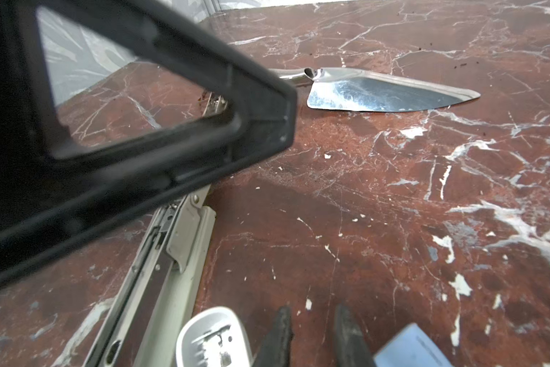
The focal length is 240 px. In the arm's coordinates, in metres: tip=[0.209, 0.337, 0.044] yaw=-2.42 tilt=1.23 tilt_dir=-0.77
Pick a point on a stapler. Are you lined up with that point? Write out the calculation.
Stapler: at (167, 259)
Spot straight below the gripper: (326, 343)
Error right in the picture ≈ -0.089 m
Error up in the picture ≈ 0.041 m
Picture right, in the arm's axes = (cos(yaw), sin(yaw)) = (cos(-2.42), sin(-2.42)) = (-0.751, -0.661)
Picture up, in the arm's axes = (-sin(yaw), cos(yaw)) = (0.661, -0.751)
Move = error right * picture right + error up * picture up = -0.089 * (-0.751, -0.661) + 0.041 * (0.661, -0.751) = (0.094, 0.028) m
New position = tip + move = (0.209, 0.337) + (0.094, 0.028) = (0.303, 0.365) m
Distance to move = sqrt(0.094^2 + 0.028^2) = 0.098 m
Lined up (within 0.02 m)? 0.098 >= 0.02, so no
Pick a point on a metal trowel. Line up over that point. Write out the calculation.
Metal trowel: at (384, 92)
Spot straight below the gripper: (326, 343)
Error right in the picture ≈ 0.072 m
Error up in the picture ≈ 0.192 m
Picture right, in the arm's axes = (cos(yaw), sin(yaw)) = (cos(-2.42), sin(-2.42)) = (-0.751, -0.661)
Picture up, in the arm's axes = (-sin(yaw), cos(yaw)) = (0.661, -0.751)
Move = error right * picture right + error up * picture up = 0.072 * (-0.751, -0.661) + 0.192 * (0.661, -0.751) = (0.073, -0.192) m
New position = tip + move = (0.209, 0.337) + (0.073, -0.192) = (0.282, 0.145) m
Distance to move = sqrt(0.073^2 + (-0.192)^2) = 0.205 m
Already lined up (within 0.02 m)? 0.205 >= 0.02, so no
